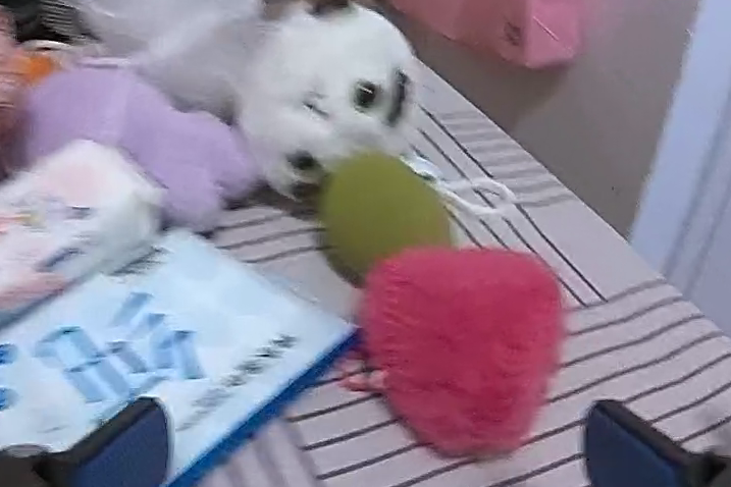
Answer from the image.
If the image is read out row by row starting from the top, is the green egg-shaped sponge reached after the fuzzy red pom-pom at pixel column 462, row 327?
no
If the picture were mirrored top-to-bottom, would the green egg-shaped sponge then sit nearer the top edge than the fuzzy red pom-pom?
no
